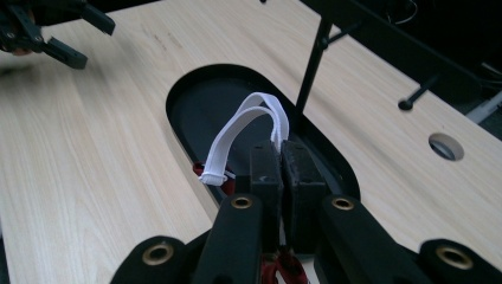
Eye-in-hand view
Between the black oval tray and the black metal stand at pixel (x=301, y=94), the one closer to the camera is the black metal stand.
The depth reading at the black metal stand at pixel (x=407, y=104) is 6.2 in.
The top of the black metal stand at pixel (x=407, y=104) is 7.1 in above the table.
